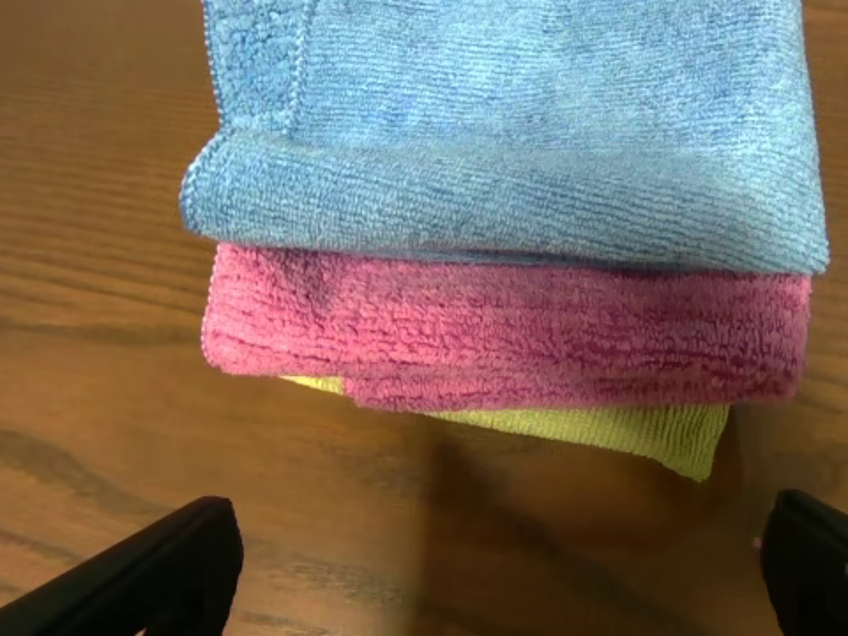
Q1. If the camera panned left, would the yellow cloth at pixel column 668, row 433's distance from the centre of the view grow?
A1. Yes.

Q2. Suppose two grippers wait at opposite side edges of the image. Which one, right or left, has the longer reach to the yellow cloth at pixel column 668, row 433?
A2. Left.

